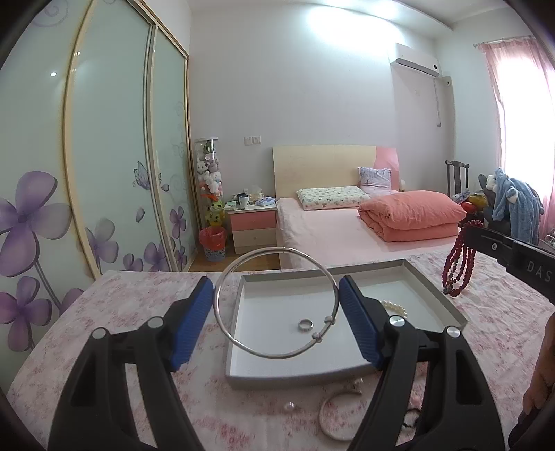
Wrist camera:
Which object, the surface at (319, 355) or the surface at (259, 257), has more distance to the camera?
surface at (259, 257)

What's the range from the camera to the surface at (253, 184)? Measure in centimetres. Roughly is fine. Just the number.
228

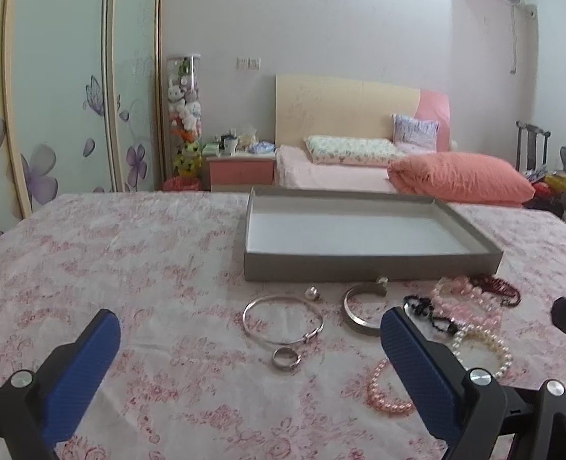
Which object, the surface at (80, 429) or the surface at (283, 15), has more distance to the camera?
surface at (283, 15)

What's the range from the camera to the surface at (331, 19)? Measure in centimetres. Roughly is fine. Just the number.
203

